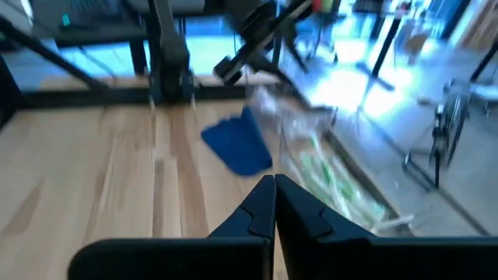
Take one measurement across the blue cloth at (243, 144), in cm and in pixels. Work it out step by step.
Real size ≈ 11.0 cm
Edges: (220, 158), (261, 135)
Apparent size = √((261 − 220)² + (158 − 135)²) = 47 px
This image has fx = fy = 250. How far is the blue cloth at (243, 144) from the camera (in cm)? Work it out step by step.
Distance from the camera = focal length × real size / apparent size = 250 × 11.0 / 47 = 58.5 cm
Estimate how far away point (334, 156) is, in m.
0.57
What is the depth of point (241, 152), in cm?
56.4
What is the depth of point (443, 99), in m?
2.94
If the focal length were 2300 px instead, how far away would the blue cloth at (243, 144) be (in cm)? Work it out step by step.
Distance from the camera = focal length × real size / apparent size = 2300 × 11.0 / 47 = 538.3 cm
